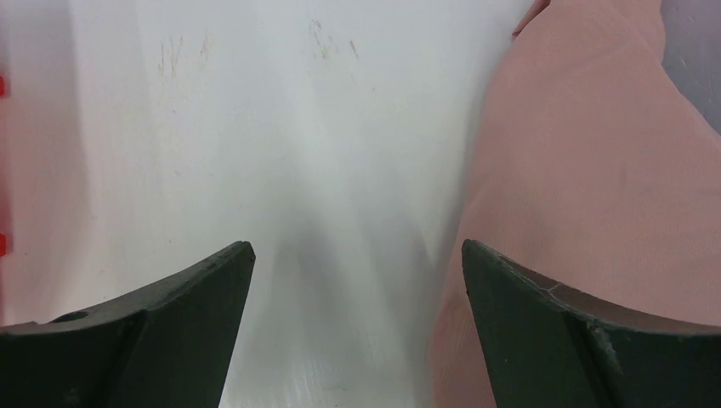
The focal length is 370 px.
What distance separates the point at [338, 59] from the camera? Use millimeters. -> It's roughly 234 millimeters from the lens.
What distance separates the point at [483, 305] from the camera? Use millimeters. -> It's roughly 125 millimeters from the lens.
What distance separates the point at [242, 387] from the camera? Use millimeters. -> It's roughly 163 millimeters from the lens.
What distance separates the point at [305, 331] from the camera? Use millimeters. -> It's roughly 174 millimeters from the lens.
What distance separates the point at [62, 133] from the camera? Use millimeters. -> It's roughly 194 millimeters from the lens.
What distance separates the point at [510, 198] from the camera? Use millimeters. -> It's roughly 175 millimeters from the lens.
